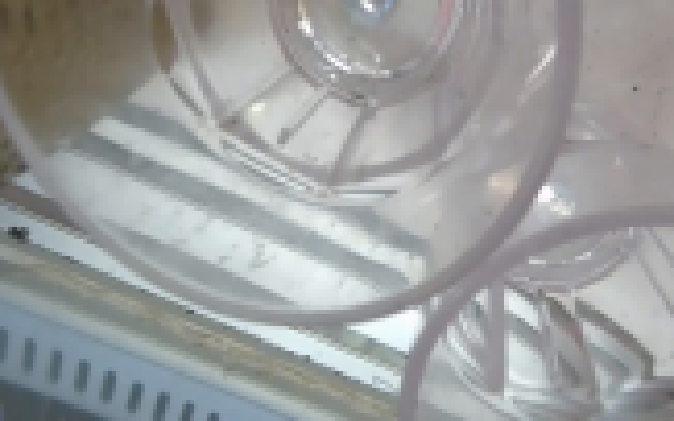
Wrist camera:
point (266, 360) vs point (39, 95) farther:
point (266, 360)
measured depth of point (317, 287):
0.196 m
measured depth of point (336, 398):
0.217 m
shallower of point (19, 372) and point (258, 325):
point (258, 325)
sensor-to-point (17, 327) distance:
0.235 m
